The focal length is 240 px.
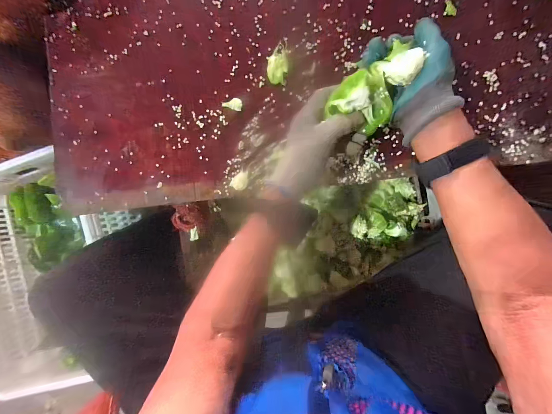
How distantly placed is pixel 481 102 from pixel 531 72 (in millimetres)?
73

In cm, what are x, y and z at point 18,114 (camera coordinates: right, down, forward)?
(-56.7, -20.5, 54.1)

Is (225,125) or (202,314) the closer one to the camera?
(202,314)

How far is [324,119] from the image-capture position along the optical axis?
0.315 metres

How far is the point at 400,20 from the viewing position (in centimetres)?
37.7

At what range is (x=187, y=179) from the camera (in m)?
0.422

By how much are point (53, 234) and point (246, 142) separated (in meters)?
0.644

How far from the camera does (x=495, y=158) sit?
36.0cm

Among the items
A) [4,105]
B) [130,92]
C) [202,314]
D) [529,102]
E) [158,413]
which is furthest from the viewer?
[4,105]

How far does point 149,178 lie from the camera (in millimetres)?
430

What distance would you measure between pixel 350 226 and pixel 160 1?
540 mm

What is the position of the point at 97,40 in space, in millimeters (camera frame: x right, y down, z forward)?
(-323, -302, 444)

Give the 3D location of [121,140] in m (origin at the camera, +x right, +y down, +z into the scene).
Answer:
(-0.274, -0.118, 0.434)

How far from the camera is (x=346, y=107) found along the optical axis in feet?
0.975

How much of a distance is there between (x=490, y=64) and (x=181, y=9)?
0.502 m

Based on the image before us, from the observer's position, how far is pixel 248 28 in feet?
1.340

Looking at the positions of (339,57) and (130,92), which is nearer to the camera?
(339,57)

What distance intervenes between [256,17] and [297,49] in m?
0.090

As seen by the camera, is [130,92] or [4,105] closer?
[130,92]

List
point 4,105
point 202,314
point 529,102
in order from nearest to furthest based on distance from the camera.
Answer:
point 202,314 < point 529,102 < point 4,105

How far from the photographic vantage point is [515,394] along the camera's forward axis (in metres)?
0.199

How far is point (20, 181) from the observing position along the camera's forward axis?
0.654m

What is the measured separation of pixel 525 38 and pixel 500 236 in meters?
0.335
